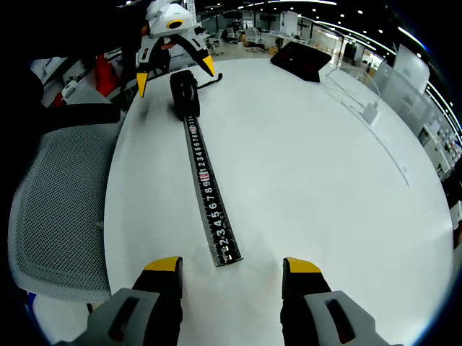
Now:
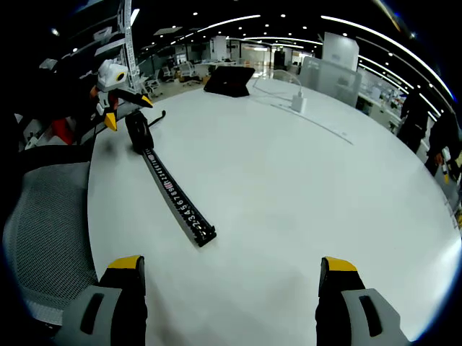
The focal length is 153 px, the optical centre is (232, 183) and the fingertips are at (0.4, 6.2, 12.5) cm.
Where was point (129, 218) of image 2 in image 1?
[152, 199]
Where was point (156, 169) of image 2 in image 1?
[195, 147]
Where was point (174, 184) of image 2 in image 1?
[211, 177]
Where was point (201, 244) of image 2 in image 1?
[221, 263]
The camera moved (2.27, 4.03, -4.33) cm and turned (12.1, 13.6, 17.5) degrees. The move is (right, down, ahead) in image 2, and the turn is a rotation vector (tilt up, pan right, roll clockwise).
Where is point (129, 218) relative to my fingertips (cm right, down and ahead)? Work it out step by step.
Match in image 1: (152, 199)
Lens distortion: noticeable, but triangulation still works here
Without the rotation = (152, 199) rotated by (-12.1, -13.6, -17.5) degrees = (107, 275)
Parallax in y = 275 - 218 = 57 px
Pixels from centre = 275 - 183 = 92 px
Depth = (focal length * move down - pixels from centre * move ahead) / parallax = (153 * 4.03 - 92 * (-4.33)) / 57 = (616.59 - (-398.36)) / 57 = 1014.95 / 57 = 17.8 cm
Right of the camera ≈ -14.6 cm
Down from the camera ≈ 5.0 cm
Offset = (right, down, depth) - fingertips = (-14.6, 5.0, 17.8) - (0.4, 6.2, 12.5) = (-15.0, -1.2, 5.3) cm
Would the fingertips close on that exact spot? no
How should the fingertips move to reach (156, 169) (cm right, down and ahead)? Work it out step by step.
Match in image 1: (195, 147)
Lens distortion: small
Without the rotation = (195, 147) rotated by (-12.1, -13.6, -17.5) degrees = (150, 197)
Parallax in y = 197 - 169 = 28 px
Pixels from centre = 197 - 183 = 14 px
Depth = (focal length * move down - pixels from centre * move ahead) / parallax = (153 * 4.03 - 14 * (-4.33)) / 28 = (616.59 - (-60.62)) / 28 = 677.21 / 28 = 24.2 cm
Right of the camera ≈ -13.2 cm
Down from the camera ≈ -2.6 cm
Offset = (right, down, depth) - fingertips = (-13.2, -2.6, 24.2) - (0.4, 6.2, 12.5) = (-13.6, -8.8, 11.7) cm
Would the fingertips close on that exact spot? no
